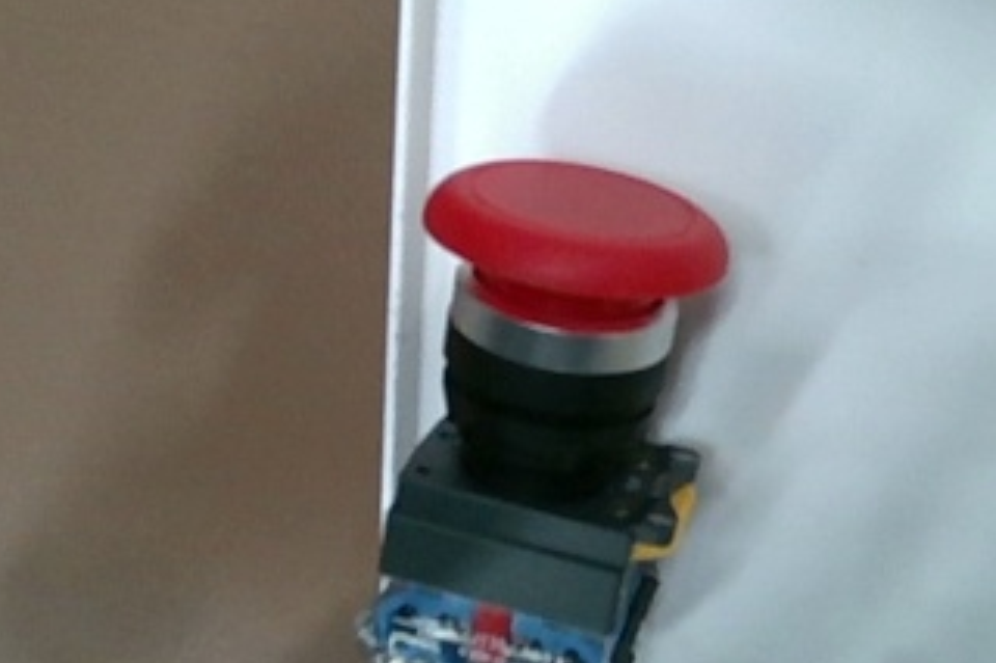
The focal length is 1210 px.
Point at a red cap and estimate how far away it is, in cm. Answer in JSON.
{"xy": [571, 244], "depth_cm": 18.6}
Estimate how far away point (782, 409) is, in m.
0.23
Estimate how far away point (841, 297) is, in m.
0.22
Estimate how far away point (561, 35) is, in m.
0.22
